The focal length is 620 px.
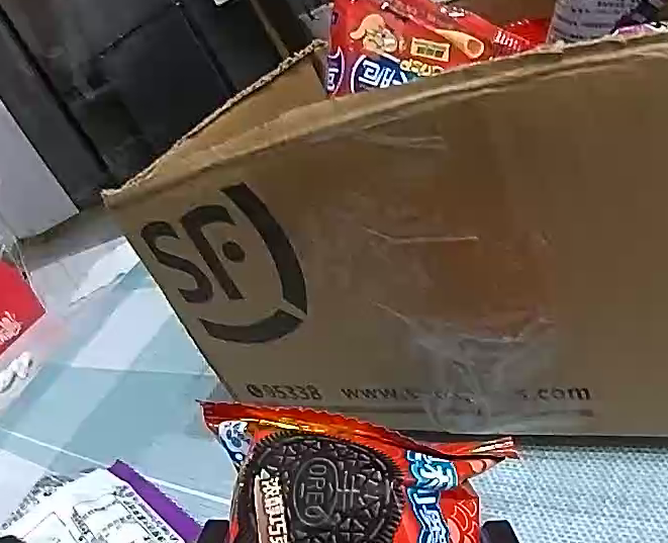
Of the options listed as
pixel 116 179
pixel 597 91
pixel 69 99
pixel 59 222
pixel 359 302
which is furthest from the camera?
pixel 59 222

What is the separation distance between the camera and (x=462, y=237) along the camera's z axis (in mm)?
119

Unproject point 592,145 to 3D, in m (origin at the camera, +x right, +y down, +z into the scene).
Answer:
(0.042, -0.022, 0.096)

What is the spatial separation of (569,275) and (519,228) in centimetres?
1.3

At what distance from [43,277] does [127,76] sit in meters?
1.44

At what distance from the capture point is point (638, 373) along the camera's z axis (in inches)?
4.64

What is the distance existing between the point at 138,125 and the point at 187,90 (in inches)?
14.23

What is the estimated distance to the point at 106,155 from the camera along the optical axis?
8.636ft

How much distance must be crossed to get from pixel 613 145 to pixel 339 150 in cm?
5.2

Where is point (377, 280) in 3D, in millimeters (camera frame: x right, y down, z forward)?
(9, 2, 136)

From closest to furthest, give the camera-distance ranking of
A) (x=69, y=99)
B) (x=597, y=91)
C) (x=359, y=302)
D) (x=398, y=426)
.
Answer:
1. (x=597, y=91)
2. (x=359, y=302)
3. (x=398, y=426)
4. (x=69, y=99)

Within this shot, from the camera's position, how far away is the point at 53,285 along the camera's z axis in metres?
0.94

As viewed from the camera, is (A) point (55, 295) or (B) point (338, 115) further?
(A) point (55, 295)

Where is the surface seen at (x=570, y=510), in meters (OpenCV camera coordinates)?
(0.061, 0.060, 0.143)

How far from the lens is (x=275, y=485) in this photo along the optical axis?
107mm

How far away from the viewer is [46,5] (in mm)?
2164

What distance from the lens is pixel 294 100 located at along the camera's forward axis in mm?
244

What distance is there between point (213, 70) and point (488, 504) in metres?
2.07

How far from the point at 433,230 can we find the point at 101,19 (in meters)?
2.34

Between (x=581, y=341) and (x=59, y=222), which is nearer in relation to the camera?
(x=581, y=341)

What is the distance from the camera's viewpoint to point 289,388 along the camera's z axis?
17.7 centimetres

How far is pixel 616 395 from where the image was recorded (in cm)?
12.4

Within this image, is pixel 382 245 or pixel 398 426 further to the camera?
pixel 398 426
